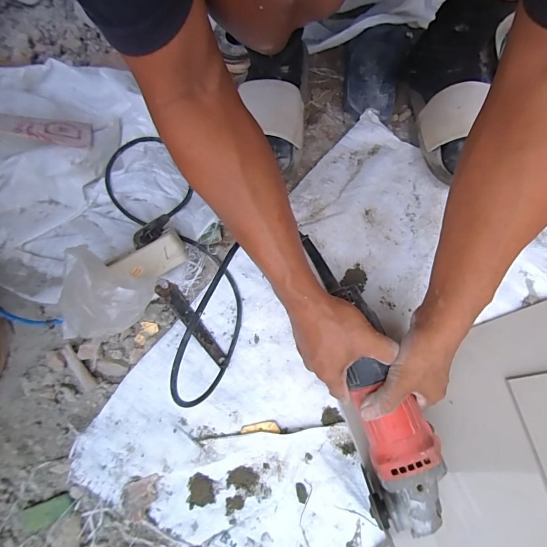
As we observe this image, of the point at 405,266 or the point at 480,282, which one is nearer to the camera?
the point at 480,282

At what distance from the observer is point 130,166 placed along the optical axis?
0.478 metres

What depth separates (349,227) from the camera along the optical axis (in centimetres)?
43.9

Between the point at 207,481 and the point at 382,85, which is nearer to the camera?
the point at 207,481

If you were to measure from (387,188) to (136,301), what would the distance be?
0.358 metres

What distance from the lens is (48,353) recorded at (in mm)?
444

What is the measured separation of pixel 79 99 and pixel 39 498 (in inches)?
22.10

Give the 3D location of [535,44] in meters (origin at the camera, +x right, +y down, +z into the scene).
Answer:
(0.166, -0.146, 0.209)

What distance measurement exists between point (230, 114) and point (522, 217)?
9.23 inches

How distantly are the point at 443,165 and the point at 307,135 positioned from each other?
0.196 m

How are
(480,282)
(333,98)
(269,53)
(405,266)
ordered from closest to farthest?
(480,282), (269,53), (405,266), (333,98)

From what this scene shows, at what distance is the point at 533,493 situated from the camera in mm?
350

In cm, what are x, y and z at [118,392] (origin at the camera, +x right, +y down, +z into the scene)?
(-20.0, 15.4, 42.6)

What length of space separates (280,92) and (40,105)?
0.341 m

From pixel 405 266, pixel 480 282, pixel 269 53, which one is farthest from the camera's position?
pixel 405 266

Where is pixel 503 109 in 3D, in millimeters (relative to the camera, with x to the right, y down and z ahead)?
(161, -115, 231)

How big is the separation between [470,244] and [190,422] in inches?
15.02

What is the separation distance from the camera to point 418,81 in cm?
46.6

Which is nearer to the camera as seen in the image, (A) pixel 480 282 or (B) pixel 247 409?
(A) pixel 480 282

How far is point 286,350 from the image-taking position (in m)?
0.431

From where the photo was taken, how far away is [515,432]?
371 millimetres

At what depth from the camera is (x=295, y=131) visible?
465 mm

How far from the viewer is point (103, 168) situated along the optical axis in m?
0.479
